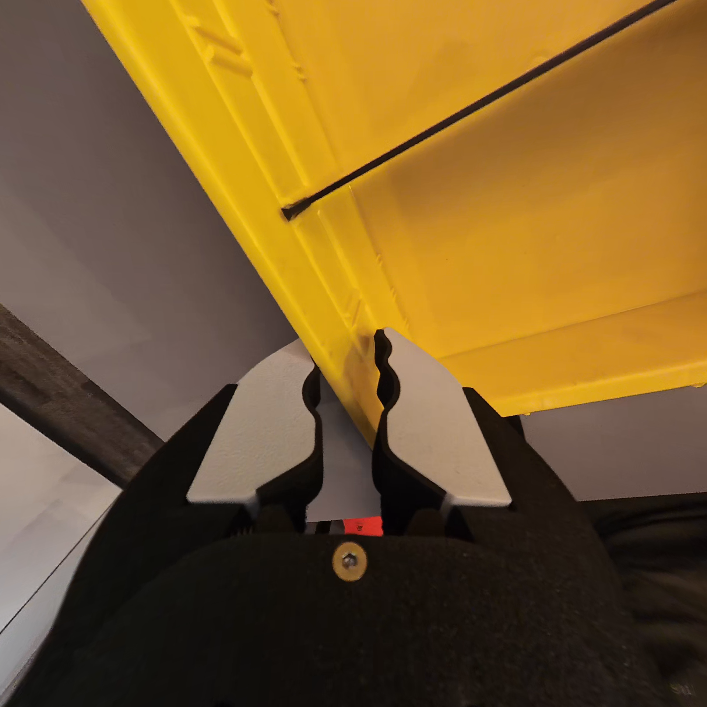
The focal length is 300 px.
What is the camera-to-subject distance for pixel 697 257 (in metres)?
0.153

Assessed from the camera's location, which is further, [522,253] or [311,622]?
[522,253]

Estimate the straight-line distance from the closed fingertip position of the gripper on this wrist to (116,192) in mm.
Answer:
182

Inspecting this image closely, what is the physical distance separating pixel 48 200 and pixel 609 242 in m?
0.345

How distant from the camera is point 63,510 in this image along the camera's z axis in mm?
1830

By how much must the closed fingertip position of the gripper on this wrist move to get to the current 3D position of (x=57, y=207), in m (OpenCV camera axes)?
(-0.200, -0.091, 0.058)

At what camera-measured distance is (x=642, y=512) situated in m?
0.343

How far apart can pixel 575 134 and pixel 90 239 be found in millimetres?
298

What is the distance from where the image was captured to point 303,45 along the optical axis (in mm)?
129

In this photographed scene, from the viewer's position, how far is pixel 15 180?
19.6 cm

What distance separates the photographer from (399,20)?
0.122 metres

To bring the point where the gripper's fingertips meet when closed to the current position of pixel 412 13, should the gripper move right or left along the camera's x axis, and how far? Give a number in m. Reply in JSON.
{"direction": "right", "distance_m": 0.025}

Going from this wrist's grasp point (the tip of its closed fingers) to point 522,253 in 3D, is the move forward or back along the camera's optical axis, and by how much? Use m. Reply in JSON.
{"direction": "forward", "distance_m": 0.021}

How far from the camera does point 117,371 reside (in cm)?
29.3

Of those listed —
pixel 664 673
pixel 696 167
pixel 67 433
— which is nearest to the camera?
pixel 696 167

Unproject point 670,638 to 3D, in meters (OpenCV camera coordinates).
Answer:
(0.282, 0.254, 0.264)

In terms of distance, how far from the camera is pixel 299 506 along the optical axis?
0.243 feet

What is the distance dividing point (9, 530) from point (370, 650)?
8.646 feet

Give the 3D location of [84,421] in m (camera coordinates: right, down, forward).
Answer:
(-1.617, 0.411, 1.786)

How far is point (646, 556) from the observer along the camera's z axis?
1.020 feet

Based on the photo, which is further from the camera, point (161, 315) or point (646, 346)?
point (161, 315)

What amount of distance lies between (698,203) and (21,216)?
0.407 meters

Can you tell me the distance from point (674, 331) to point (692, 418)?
0.109m

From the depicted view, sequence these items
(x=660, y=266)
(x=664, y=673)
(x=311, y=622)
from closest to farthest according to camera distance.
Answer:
(x=311, y=622)
(x=660, y=266)
(x=664, y=673)

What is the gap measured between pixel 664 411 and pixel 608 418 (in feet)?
0.107

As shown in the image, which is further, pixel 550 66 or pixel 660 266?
pixel 660 266

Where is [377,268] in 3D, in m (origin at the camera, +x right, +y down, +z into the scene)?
(0.014, -0.048, 0.169)
